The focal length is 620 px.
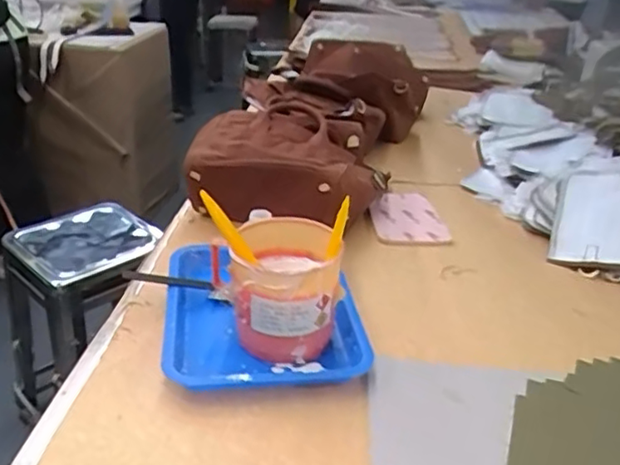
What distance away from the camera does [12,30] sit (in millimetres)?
1736

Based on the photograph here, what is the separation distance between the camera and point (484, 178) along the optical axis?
118.0 cm

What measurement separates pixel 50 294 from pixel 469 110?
3.271 feet

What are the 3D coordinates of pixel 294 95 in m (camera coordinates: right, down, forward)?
(-0.031, -0.279, 1.273)

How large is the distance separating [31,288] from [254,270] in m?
0.828

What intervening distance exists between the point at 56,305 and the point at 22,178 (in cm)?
77.4

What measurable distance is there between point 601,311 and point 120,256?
0.929 meters

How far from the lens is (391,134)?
1.333m

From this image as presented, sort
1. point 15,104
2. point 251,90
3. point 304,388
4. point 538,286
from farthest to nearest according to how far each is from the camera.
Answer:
point 15,104
point 251,90
point 538,286
point 304,388

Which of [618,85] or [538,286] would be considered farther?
[618,85]

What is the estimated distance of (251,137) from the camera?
3.165ft

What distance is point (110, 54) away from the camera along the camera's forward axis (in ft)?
6.057

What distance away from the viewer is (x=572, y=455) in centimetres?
69.0

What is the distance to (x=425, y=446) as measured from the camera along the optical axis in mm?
599

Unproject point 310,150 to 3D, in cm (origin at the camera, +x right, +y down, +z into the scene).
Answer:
(0.1, -12.5, 95.1)

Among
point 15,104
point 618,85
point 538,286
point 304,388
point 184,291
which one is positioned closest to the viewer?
point 304,388

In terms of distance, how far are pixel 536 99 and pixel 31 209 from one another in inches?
56.97

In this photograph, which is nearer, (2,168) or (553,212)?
(553,212)

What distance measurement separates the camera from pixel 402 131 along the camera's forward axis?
1.310 meters

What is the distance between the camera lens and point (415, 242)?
95.1 centimetres

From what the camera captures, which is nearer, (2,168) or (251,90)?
(251,90)

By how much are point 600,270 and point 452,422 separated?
40.0cm

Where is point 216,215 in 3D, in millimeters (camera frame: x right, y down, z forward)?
(-98, -18, 651)
